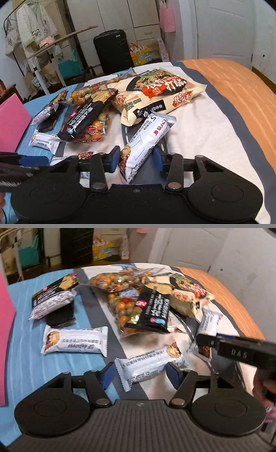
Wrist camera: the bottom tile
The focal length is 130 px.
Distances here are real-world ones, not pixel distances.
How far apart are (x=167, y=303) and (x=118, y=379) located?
5.07 inches

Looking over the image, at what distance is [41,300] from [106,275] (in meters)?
0.144

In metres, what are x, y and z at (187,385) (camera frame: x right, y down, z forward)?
(0.032, 0.034, 0.076)

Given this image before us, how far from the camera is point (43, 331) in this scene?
0.580 ft

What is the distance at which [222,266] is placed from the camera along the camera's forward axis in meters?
1.246

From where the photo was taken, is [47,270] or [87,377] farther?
[47,270]

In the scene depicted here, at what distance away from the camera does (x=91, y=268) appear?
0.337m

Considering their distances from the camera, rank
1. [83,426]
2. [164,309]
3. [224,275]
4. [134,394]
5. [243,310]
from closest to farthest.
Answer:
[83,426] → [134,394] → [164,309] → [243,310] → [224,275]

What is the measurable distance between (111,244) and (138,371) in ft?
5.390

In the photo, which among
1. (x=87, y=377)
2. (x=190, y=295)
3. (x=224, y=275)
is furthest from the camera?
(x=224, y=275)

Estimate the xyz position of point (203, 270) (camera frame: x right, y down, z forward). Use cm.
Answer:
(85.1, -85.6, 139.6)

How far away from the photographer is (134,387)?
155 mm

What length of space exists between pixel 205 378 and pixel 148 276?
9.68 inches

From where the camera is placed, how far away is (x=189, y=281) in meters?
0.282

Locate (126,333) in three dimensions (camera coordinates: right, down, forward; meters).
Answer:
(-0.019, -0.002, 0.189)

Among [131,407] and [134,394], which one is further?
[134,394]

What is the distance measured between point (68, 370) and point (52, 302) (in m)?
0.116

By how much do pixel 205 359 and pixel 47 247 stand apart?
164.1cm

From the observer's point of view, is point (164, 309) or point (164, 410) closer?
point (164, 410)

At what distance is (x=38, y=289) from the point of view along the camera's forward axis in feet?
0.769

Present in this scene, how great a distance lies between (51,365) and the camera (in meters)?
0.147

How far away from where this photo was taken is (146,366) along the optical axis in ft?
0.506

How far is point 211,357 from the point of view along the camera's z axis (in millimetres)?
199
